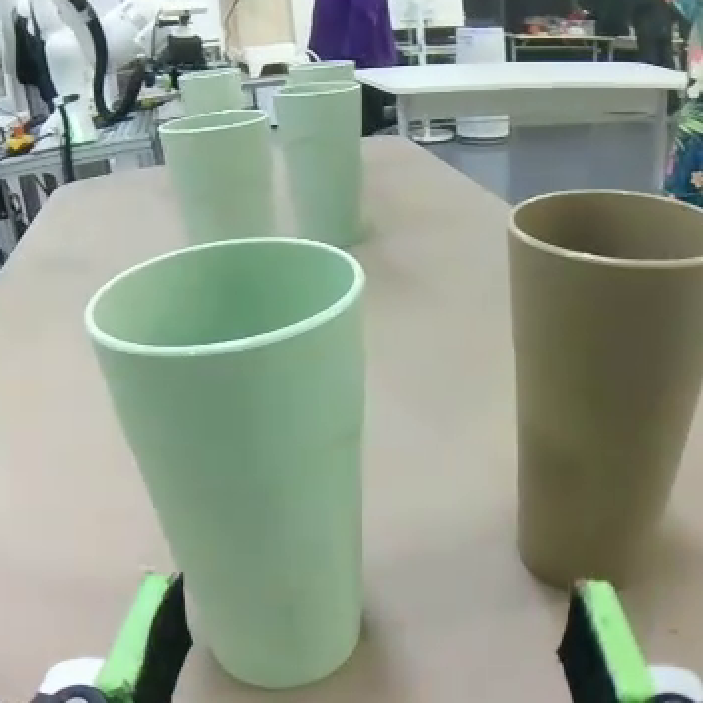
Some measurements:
(1) Is the green cup at pixel 239,449 wider than 5.6 centimetres across? (yes/no)
Solution: yes
(2) So if the brown cup at pixel 618,379 were to go to where the green cup at pixel 239,449 is, what's that move in the camera's left/right, up/down and forward/back? Measure in cm. Roughly is fine. Use signs: + is right and up and forward.
Solution: -13, -2, -3
